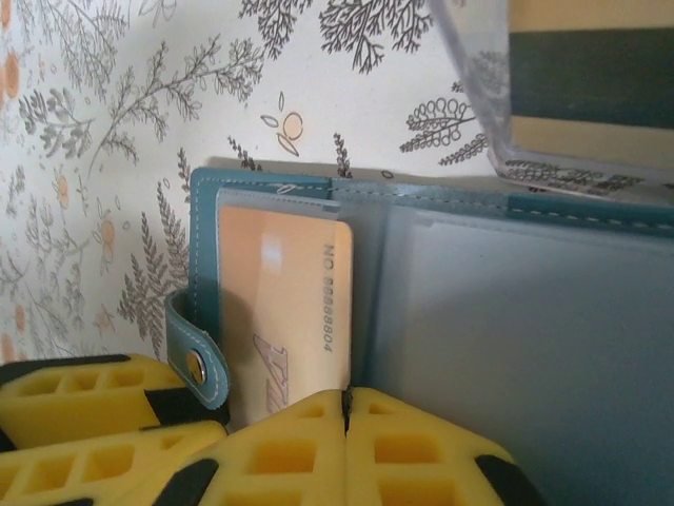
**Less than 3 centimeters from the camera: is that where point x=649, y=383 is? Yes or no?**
No

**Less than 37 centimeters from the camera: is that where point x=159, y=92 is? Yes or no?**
Yes

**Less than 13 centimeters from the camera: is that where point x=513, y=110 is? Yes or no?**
Yes

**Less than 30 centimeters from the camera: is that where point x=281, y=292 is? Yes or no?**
Yes

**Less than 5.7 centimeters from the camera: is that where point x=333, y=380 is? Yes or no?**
No

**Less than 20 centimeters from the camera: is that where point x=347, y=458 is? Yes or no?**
Yes

